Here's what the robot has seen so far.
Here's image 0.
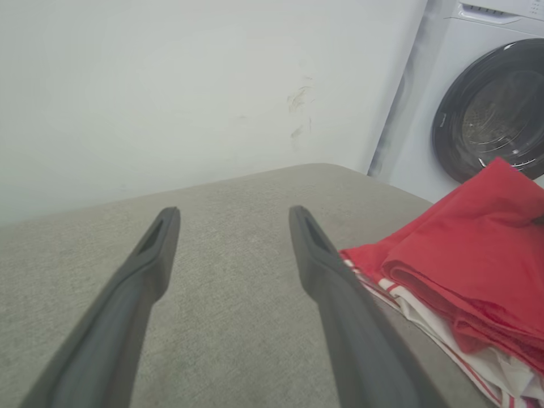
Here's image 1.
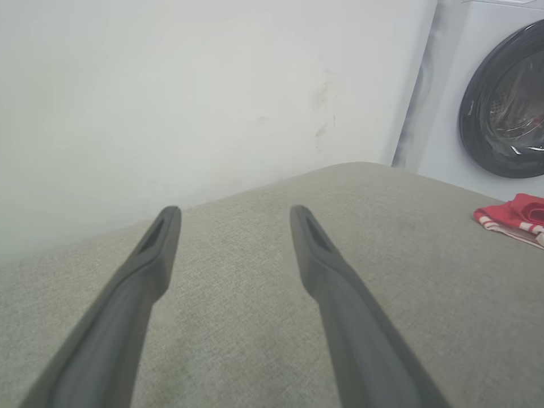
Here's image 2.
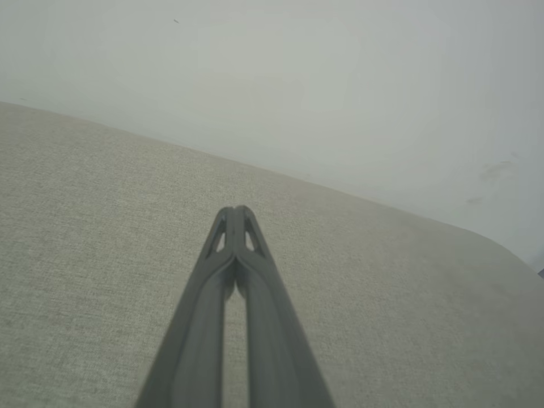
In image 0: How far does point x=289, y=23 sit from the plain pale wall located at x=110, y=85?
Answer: 41.4cm
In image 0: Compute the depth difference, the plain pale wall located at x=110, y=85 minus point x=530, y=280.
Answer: 17.4cm
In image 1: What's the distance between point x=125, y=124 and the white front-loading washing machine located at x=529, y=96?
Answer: 111.5cm
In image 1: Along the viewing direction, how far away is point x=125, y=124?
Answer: 40.4cm
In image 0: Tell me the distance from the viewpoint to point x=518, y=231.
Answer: 29.3cm
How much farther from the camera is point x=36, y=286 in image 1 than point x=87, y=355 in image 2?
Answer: 5.4cm
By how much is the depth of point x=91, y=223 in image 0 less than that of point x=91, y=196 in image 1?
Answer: 10.6cm
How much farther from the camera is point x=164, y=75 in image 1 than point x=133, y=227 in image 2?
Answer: 17.5cm
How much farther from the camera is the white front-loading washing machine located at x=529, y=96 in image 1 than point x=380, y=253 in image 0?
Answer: 54.4cm
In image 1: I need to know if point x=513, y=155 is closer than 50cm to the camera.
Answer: no
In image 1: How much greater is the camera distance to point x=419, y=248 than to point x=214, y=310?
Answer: 10.0cm
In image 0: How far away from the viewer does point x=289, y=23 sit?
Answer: 61.0cm
